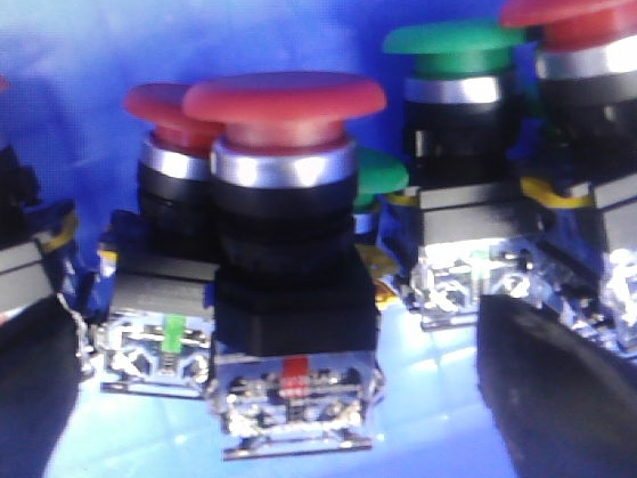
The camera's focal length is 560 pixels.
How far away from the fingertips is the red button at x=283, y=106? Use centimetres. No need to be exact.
around 5 centimetres
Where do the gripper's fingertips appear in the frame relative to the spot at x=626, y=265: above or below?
below
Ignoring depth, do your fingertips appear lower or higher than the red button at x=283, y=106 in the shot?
lower
